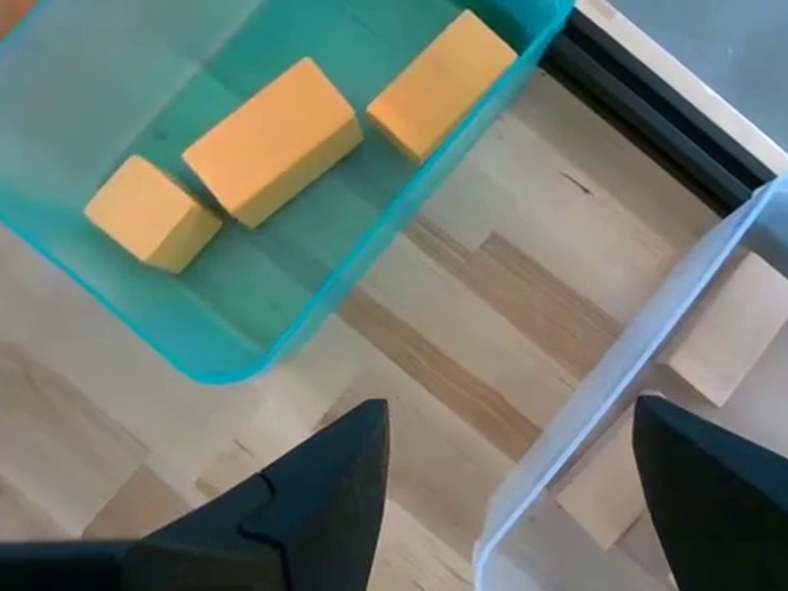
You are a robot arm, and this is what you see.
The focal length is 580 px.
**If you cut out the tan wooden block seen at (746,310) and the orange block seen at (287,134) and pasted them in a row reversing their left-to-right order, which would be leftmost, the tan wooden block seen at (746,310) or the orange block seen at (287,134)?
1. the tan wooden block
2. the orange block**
1

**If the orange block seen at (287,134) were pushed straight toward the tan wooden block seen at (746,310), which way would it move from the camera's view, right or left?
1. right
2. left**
1

